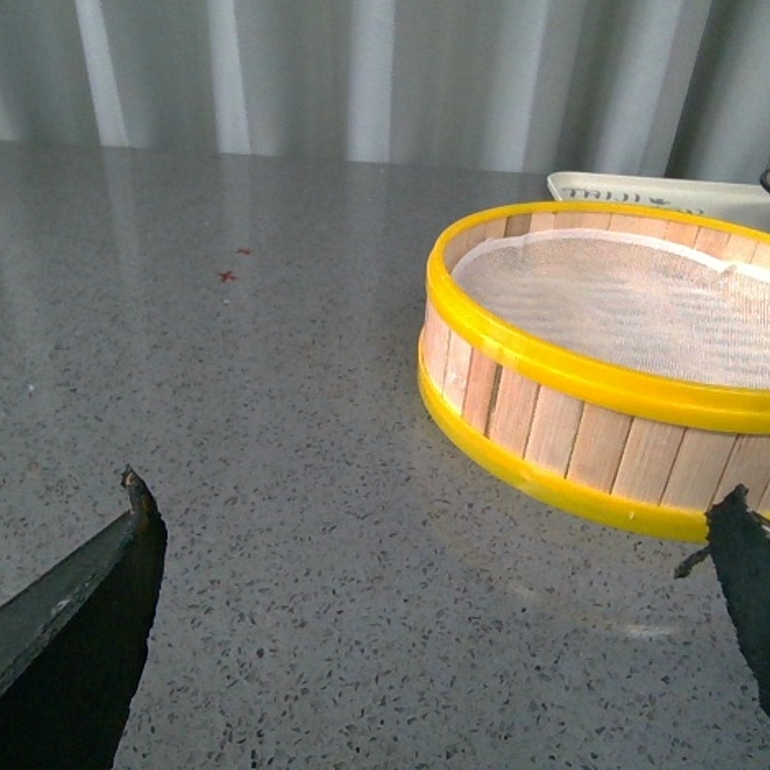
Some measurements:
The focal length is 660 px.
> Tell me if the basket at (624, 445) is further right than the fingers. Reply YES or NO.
YES
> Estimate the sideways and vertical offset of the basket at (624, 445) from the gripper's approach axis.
right: 8.1 centimeters, down: 6.6 centimeters
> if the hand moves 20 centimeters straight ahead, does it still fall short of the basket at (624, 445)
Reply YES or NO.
NO
